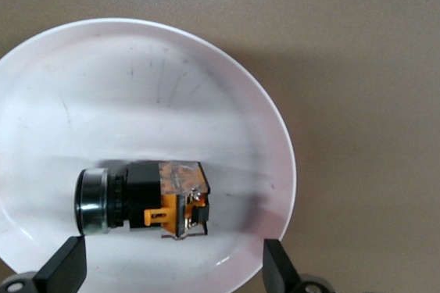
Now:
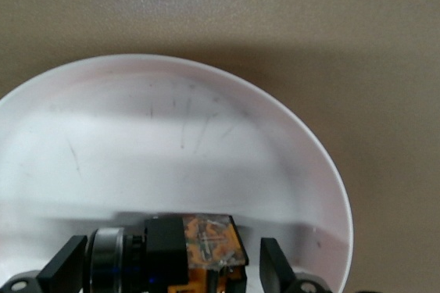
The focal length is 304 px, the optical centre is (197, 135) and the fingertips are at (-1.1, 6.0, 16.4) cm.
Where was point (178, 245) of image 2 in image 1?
[153, 179]
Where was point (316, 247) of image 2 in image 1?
[271, 188]
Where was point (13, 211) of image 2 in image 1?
[12, 158]
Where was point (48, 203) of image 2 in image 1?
[42, 151]
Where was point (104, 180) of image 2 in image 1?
[91, 131]
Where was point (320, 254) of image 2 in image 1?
[273, 193]
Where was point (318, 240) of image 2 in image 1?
[272, 183]
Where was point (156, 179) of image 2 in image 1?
[136, 129]
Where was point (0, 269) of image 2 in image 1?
[0, 209]
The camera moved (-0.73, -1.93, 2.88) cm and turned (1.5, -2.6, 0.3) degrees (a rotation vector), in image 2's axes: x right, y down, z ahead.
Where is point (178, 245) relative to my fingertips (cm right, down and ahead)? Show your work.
In image 1: (153, 179)
Lens distortion: small
Corrected for the turn = (153, 179) rotated by (-1.5, 2.6, -0.3) degrees = (167, 187)
Parallax in y = 187 - 245 = -58 px
Pixels from centre = 187 - 135 = 52 px
Depth = (focal length × move down - pixels from centre × move ahead) / parallax = (304 × (-1.93) - 52 × 2.88) / (-58) = (-586.72 - 149.76) / (-58) = -736.48 / (-58) = 12.7 cm
Right of the camera = (x - centre x) × depth / focal length = (178 - 197) × 12.7 / 304 = -0.8 cm
Down from the camera = (y - centre y) × depth / focal length = (245 - 135) × 12.7 / 304 = 4.6 cm
From the fingertips = (right, down, depth) - fingertips = (-0.8, 4.6, 12.7) - (-1.1, 6.0, 16.4) = (0.3, -1.4, -3.7) cm
Between the fingers? maybe
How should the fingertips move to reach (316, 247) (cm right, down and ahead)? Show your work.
In image 1: (271, 188)
Lens distortion: small
Corrected for the turn = (271, 188) rotated by (-1.5, 2.6, -0.3) degrees = (286, 197)
Parallax in y = 197 - 247 = -50 px
Pixels from centre = 197 - 135 = 62 px
Depth = (focal length × move down - pixels from centre × move ahead) / parallax = (304 × (-1.93) - 62 × 2.88) / (-50) = (-586.72 - 178.56) / (-50) = -765.28 / (-50) = 15.3 cm
Right of the camera = (x - centre x) × depth / focal length = (316 - 197) × 15.3 / 304 = 6.0 cm
Down from the camera = (y - centre y) × depth / focal length = (247 - 135) × 15.3 / 304 = 5.6 cm
From the fingertips = (right, down, depth) - fingertips = (6.0, 5.6, 15.3) - (-1.1, 6.0, 16.4) = (7.1, -0.4, -1.1) cm
Between the fingers? no
